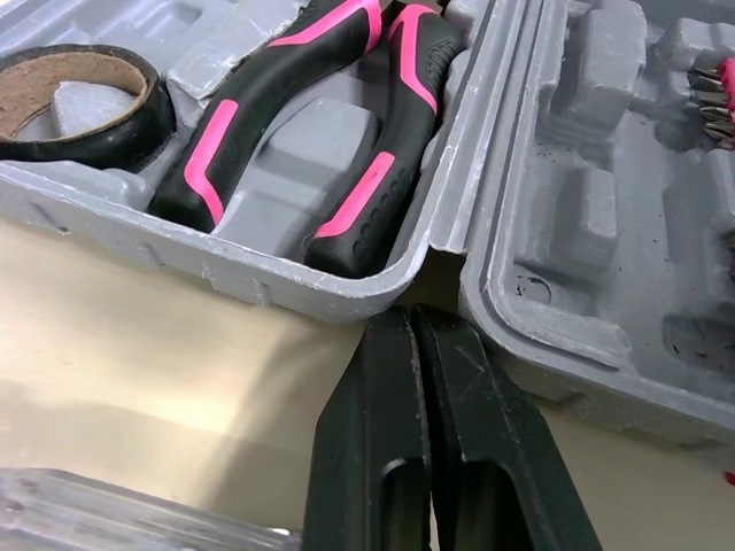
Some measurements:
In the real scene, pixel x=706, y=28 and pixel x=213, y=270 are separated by 7.4 in, point to point.
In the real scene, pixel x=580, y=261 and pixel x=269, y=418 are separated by 3.3 in, point to point.
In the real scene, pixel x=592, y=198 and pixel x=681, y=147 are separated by 2.2 in, point to point.
